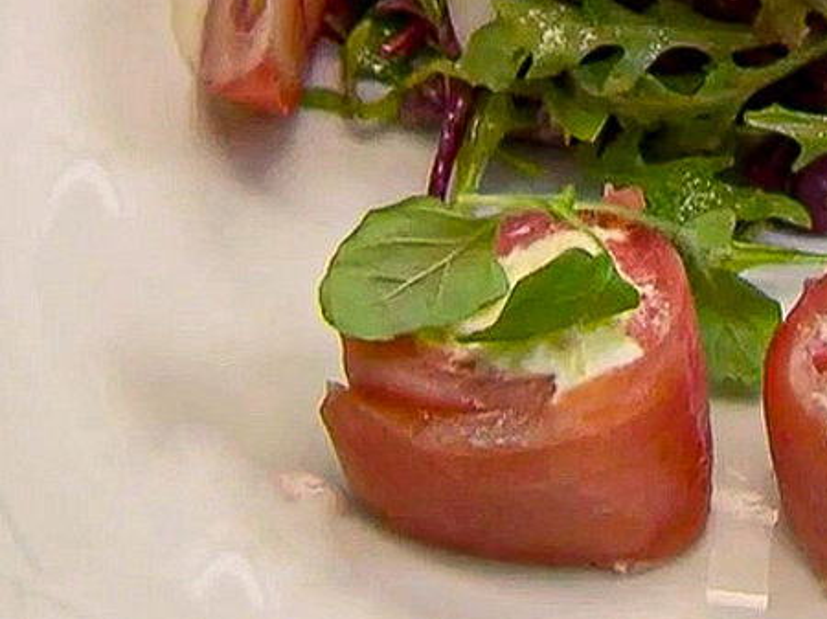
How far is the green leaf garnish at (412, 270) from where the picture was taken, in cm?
About 35.6 centimetres.
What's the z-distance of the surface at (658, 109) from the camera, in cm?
About 42.3 centimetres.
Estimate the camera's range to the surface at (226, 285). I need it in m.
About 0.402 metres.
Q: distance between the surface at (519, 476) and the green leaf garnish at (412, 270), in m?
About 0.026 metres.
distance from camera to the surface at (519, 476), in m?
About 0.353 metres.
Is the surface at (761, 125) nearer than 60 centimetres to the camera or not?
Yes.
